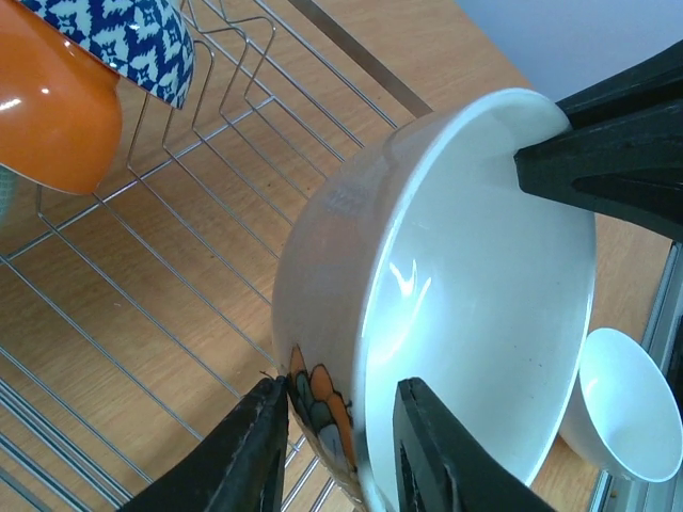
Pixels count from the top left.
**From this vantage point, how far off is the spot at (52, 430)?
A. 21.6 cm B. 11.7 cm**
A. 21.6 cm

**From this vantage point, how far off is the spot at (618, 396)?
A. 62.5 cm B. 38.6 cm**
B. 38.6 cm

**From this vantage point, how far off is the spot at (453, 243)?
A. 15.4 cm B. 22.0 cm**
A. 15.4 cm

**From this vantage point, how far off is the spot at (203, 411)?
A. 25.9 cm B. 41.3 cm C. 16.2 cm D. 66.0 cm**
A. 25.9 cm

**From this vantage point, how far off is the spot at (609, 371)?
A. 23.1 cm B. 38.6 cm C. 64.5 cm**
B. 38.6 cm

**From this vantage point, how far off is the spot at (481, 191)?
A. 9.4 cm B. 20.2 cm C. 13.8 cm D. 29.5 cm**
C. 13.8 cm

